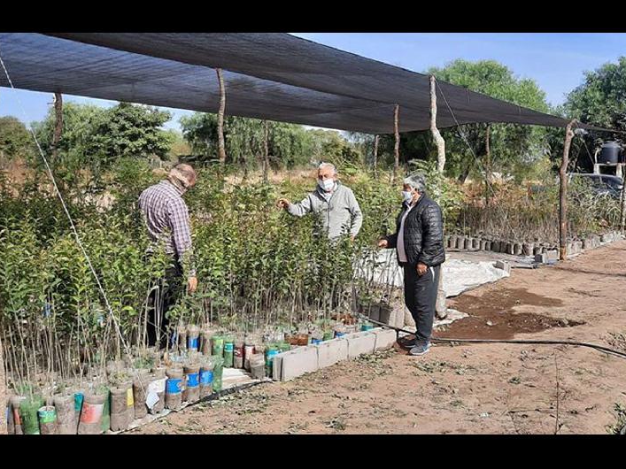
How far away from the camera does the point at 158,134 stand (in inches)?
1004

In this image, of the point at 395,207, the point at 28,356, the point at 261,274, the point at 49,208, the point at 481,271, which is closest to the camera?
the point at 28,356

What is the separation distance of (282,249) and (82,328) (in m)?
1.76

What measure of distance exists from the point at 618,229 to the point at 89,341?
1267cm

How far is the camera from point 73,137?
1983 cm

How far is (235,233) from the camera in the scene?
15.1ft

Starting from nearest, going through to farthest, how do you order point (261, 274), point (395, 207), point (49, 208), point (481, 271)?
point (261, 274) → point (49, 208) → point (395, 207) → point (481, 271)

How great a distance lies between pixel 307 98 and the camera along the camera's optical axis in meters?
8.93

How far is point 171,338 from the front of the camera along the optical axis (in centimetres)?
412

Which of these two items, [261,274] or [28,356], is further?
[261,274]

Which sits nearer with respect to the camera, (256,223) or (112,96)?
(256,223)

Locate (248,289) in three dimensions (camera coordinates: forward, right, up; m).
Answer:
(4.82, -0.52, -0.44)

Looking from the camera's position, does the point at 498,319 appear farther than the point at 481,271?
No

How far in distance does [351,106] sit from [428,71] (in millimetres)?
20381

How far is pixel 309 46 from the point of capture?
513 centimetres

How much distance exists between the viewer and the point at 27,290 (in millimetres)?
3037

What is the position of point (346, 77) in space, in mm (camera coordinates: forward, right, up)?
(6706, 374, 1750)

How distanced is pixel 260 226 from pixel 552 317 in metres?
3.16

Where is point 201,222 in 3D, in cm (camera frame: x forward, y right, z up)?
(578, -107, 11)

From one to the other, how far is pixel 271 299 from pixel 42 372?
1.98 meters

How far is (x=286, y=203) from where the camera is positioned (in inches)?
207

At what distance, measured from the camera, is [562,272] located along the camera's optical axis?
887 cm

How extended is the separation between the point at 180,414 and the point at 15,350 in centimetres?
105
